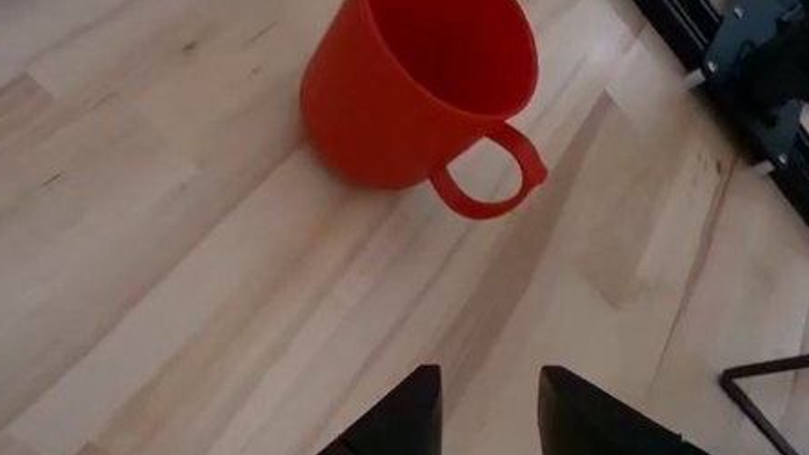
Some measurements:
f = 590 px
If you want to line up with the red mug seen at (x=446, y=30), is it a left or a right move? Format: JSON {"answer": "left"}
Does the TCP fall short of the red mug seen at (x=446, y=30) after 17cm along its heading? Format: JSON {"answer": true}
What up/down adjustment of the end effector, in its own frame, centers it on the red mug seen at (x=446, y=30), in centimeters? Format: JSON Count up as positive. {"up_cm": 8.1}
